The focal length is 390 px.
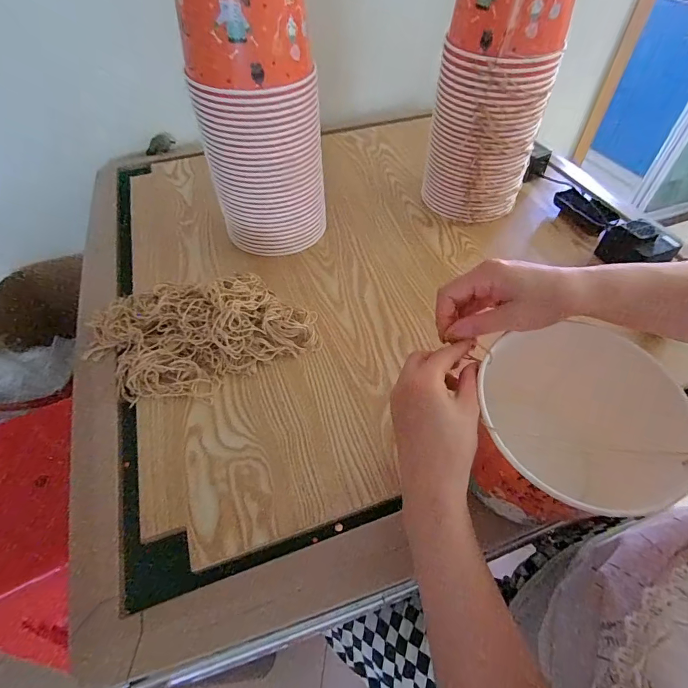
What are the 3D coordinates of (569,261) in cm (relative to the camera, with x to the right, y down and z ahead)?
(36.1, -13.1, 62.8)

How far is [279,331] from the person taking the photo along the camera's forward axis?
1.638 feet

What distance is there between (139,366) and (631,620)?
0.50 metres

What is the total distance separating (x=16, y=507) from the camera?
58.0 centimetres

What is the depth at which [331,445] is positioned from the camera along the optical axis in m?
0.42

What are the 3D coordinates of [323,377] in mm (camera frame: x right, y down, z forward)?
(-24, 41, 481)

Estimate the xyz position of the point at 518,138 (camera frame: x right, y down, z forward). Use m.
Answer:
(0.257, -0.300, 0.583)

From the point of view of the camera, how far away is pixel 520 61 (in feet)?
1.67

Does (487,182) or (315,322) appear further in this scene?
(487,182)

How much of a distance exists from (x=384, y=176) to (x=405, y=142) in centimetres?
15.1

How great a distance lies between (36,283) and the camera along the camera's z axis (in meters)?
0.95

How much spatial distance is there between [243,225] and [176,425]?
33.1cm

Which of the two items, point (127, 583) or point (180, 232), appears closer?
point (127, 583)

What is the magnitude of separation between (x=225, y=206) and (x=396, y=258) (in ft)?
0.90

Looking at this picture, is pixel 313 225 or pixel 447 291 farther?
pixel 313 225

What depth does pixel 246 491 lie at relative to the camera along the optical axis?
39.4 cm

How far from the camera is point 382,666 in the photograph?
45.7 centimetres

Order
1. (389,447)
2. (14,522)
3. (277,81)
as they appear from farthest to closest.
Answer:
(14,522) → (277,81) → (389,447)

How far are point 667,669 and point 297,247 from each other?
23.98 inches

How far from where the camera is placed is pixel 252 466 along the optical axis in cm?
40.9

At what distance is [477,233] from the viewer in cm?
66.8

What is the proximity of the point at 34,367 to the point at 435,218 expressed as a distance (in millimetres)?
836

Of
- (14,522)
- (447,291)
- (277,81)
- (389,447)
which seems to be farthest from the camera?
(14,522)
